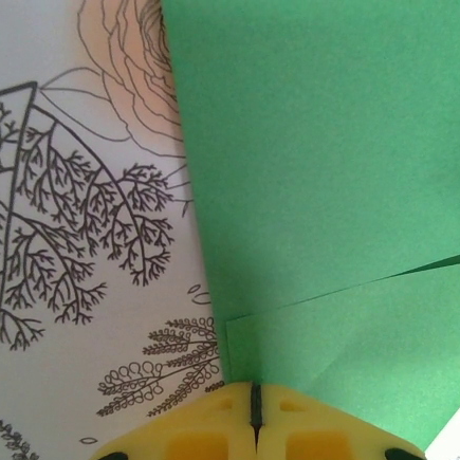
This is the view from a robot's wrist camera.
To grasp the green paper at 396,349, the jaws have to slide right.
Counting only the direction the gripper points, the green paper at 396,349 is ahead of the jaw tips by 1.2 cm.
